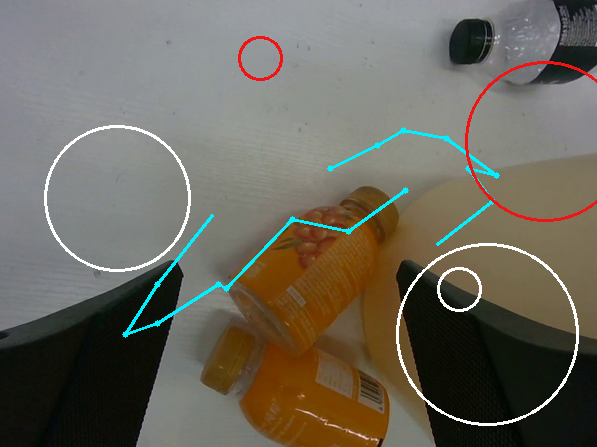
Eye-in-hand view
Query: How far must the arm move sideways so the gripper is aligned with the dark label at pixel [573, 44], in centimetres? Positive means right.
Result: 20
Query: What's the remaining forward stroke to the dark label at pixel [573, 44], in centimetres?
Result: 19
